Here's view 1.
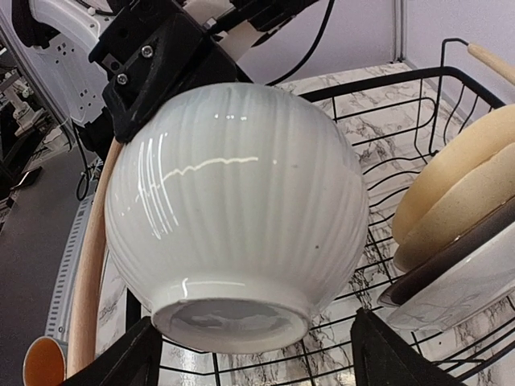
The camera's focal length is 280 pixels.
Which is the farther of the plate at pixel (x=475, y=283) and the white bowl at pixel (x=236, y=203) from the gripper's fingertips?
plate
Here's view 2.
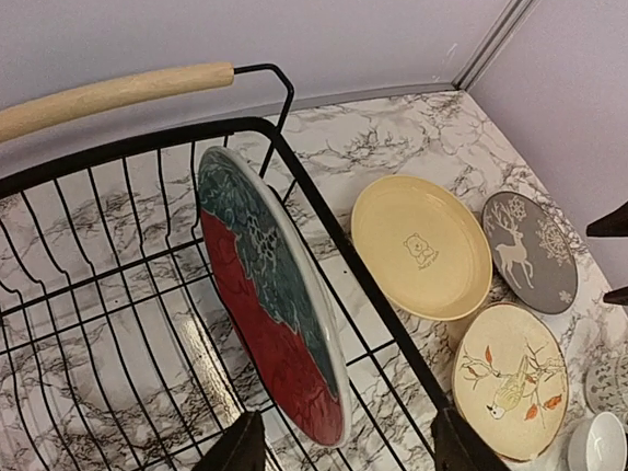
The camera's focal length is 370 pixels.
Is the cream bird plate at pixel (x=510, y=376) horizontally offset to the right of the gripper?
yes
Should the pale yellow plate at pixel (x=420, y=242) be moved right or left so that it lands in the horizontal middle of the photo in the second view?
left
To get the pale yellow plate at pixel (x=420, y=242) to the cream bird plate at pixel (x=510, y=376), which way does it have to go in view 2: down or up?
down
